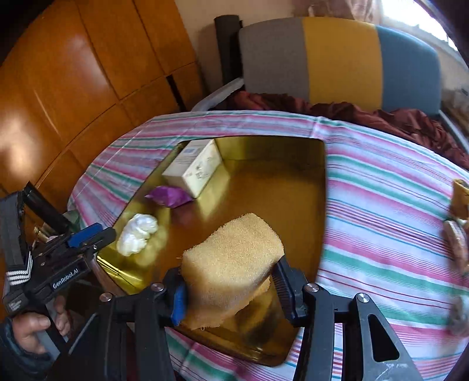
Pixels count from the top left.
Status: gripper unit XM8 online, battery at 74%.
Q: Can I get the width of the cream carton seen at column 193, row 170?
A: 69 millimetres
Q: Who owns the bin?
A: Can't tell from the photo.
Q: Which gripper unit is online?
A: Gripper unit XM8 is online.
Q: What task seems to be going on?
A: Moving items into or out of a bin.
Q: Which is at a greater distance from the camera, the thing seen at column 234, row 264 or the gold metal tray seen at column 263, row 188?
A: The gold metal tray
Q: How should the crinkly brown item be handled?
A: Grip it gently so its shiny, crinkly surface isn't crushed or torn.
